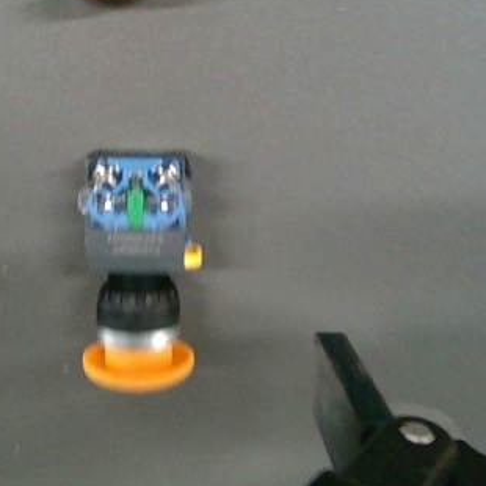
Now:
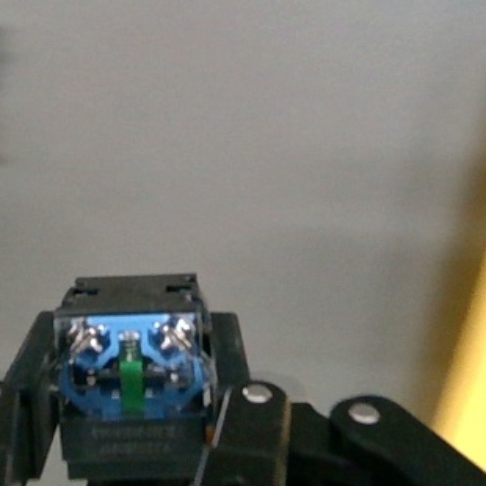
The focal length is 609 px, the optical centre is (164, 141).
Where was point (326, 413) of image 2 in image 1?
on the gripper
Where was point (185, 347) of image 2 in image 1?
moved
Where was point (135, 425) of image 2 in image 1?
moved
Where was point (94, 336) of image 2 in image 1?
moved
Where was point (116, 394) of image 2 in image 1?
moved
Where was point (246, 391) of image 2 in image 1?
on the gripper
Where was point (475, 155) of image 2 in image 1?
out of view
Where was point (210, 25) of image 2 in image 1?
out of view
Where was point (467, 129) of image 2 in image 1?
out of view
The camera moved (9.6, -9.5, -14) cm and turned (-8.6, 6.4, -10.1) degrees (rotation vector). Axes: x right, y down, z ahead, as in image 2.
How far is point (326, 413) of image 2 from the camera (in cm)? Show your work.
Same point in image 1: it moves with the camera, so can't triangulate
Depth by eye ≈ 40.2 cm
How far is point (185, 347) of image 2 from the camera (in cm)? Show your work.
Same point in image 1: it moved, so can't triangulate
Depth by eye ≈ 13.1 cm
